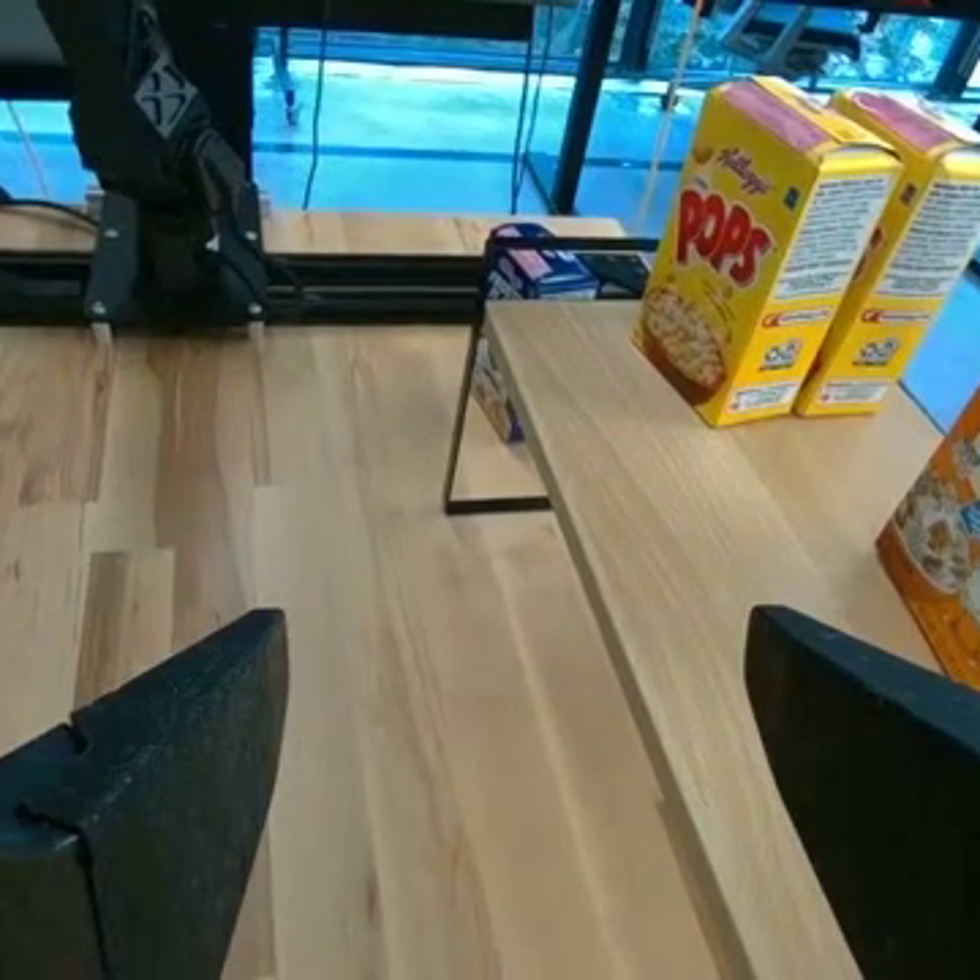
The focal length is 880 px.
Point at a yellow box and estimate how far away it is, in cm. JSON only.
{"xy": [788, 175], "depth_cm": 31.8}
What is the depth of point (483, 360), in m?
0.608
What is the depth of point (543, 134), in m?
3.137
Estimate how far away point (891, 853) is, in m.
0.077
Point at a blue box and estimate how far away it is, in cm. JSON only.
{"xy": [545, 273], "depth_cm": 52.1}
